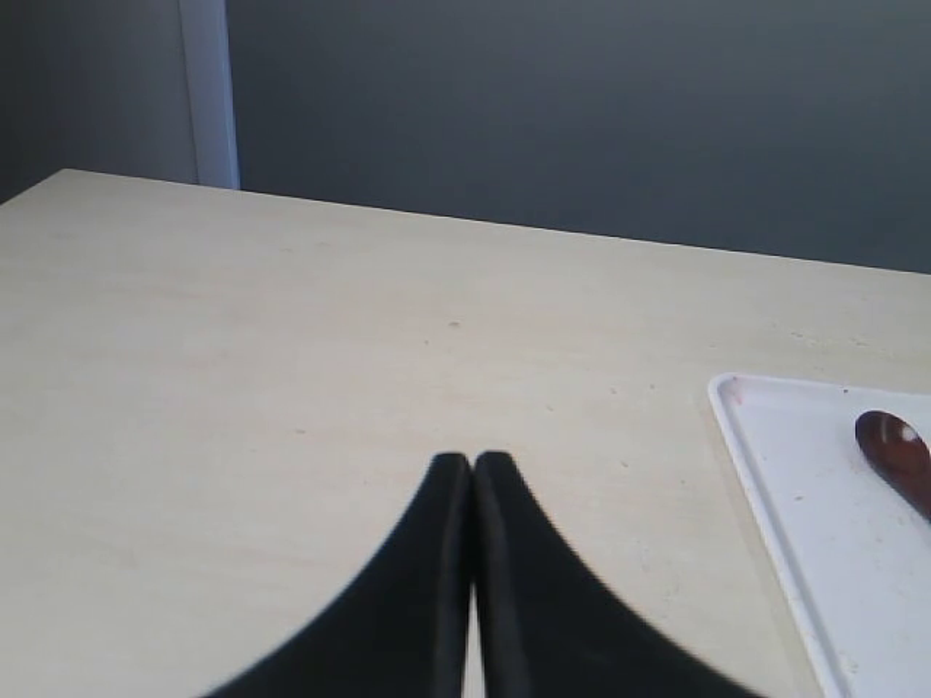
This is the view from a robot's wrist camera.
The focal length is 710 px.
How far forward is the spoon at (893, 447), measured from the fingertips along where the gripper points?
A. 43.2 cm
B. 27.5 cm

B.

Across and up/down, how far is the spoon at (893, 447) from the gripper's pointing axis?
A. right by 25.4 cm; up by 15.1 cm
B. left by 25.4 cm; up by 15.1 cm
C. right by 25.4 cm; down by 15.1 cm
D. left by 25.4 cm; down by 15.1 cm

C.

